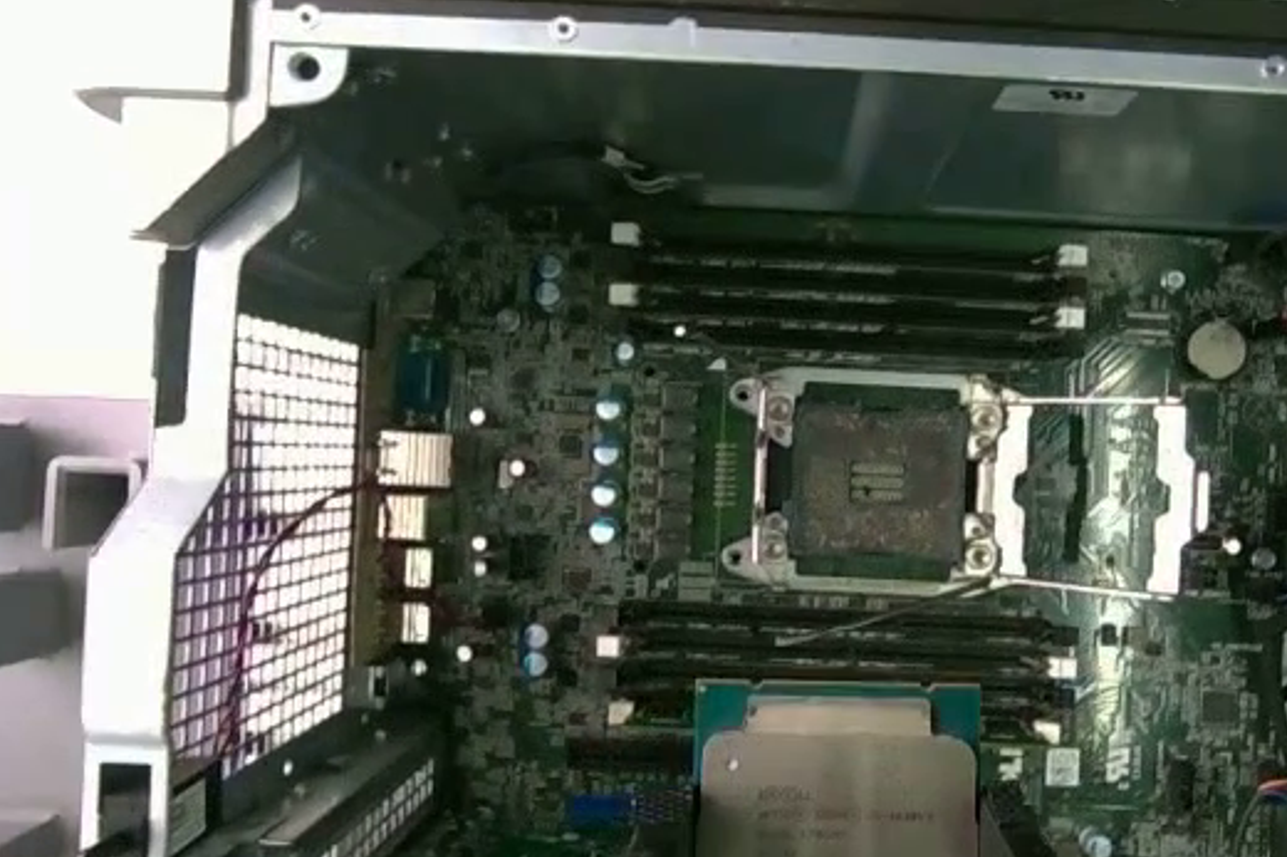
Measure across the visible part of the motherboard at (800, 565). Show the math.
Physical size ≈ 30.0 cm
Endpoints: (388, 556), (1277, 577)
Size in the image = √((1277 - 388)² + (577 - 556)²) = 889 px
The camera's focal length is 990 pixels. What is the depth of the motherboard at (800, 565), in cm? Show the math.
Distance from the camera = focal length · physical size / size in the image = 990 · 30.0 / 889 = 33.4 cm
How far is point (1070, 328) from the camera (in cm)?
32.2
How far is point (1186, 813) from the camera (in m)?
0.338
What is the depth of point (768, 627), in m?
0.336
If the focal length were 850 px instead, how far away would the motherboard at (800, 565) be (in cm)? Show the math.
Distance from the camera = focal length · physical size / size in the image = 850 · 30.0 / 889 = 28.7 cm
